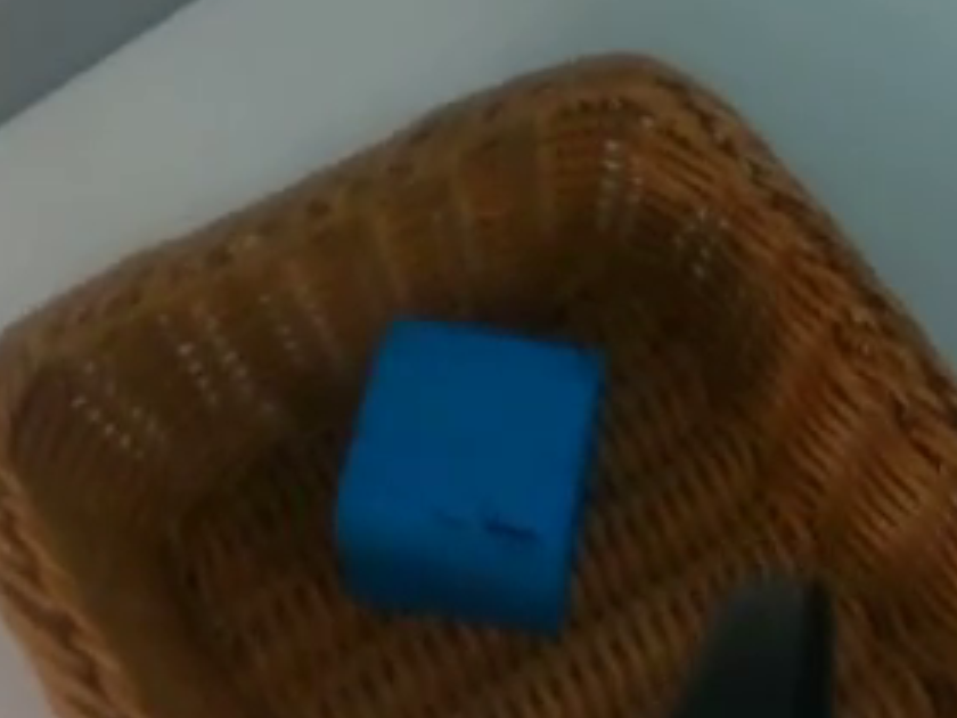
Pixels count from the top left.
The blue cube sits 0.45 metres from the camera.
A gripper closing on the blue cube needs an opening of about 0.05 metres.
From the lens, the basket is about 0.46 metres away.
